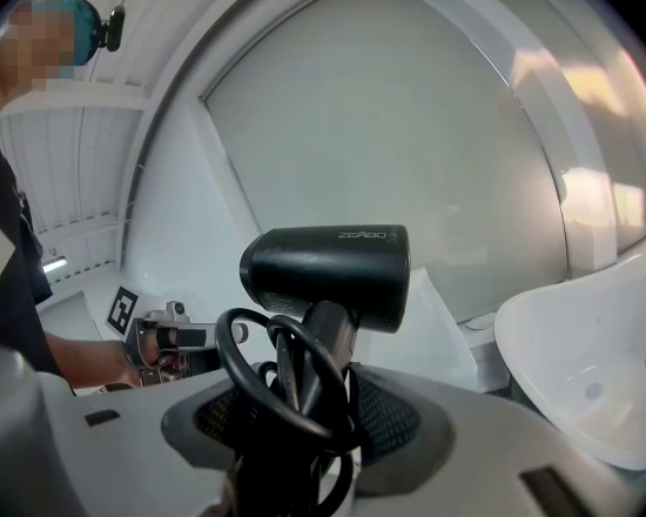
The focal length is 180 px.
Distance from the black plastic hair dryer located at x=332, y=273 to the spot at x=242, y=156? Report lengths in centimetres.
116.1 cm
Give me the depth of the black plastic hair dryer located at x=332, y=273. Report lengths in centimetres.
10.7 cm
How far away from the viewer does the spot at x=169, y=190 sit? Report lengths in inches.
42.6 in
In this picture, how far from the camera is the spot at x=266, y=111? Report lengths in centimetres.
82.4 cm
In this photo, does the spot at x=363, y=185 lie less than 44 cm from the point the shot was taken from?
nope
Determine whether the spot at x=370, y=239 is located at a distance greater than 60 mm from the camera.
yep
